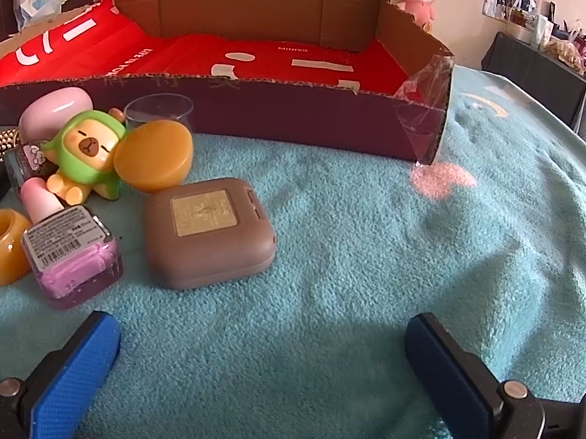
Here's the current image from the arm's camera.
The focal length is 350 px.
[INFO] width of the brown rounded case in scene: 47 millimeters
[INFO] viewer distance to the bottle at (71, 251): 111 millimeters
[INFO] camera-to-teal blanket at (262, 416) distance: 89 millimeters
[INFO] sensor-to-brown rounded case distance: 123 millimeters
[INFO] dist the bottle at (71, 251) to the teal blanket at (262, 416): 85 millimeters
